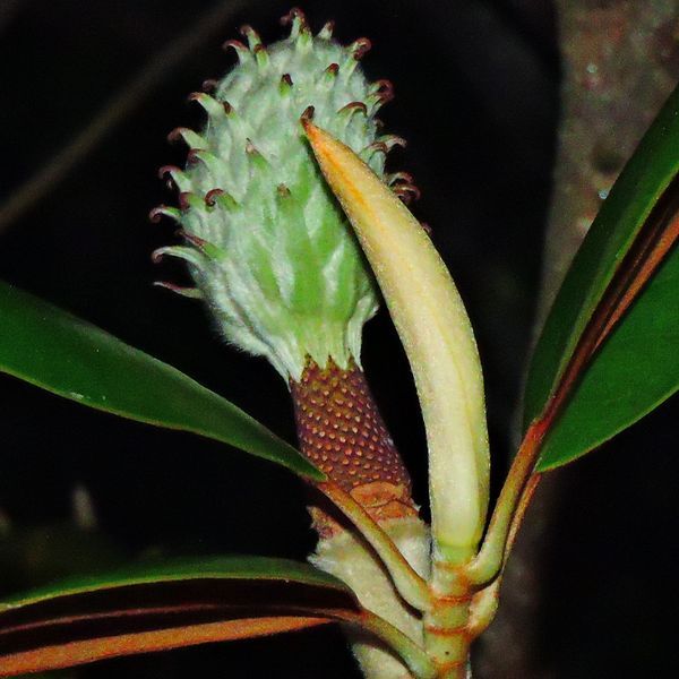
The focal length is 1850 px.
Let me know the length of the spiky green fruit at (281, 200).
a: 3 cm b: 8 cm c: 2 cm d: 5 cm
Answer:
d: 5 cm
real length of the green stem at (508, 508)?
Answer:
2 cm.
I want to know how far the brown bumpy receptacle at (349, 440) is from the spiky green fruit at (281, 200).
a: 14 cm b: 3 cm c: 7 cm d: 27 cm
Answer:
b: 3 cm
I'm curious how wide the spiky green fruit at (281, 200) is.
a: 4 cm b: 2 cm
Answer:
a: 4 cm
